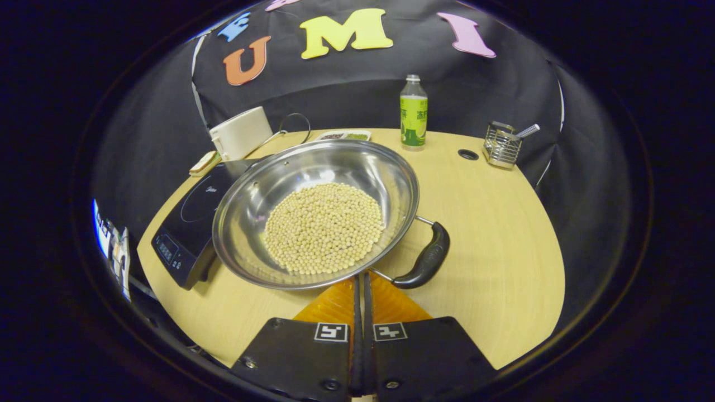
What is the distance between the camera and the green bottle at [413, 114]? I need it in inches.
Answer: Around 13.1 inches.
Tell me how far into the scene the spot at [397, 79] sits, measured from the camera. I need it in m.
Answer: It's about 0.474 meters away.
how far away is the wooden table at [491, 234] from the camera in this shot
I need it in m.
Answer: Its depth is about 0.203 meters.
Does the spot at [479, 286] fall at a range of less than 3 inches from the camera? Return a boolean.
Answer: False
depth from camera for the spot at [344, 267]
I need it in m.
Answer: I'd estimate 0.185 meters.
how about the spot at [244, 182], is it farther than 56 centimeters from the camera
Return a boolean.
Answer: False
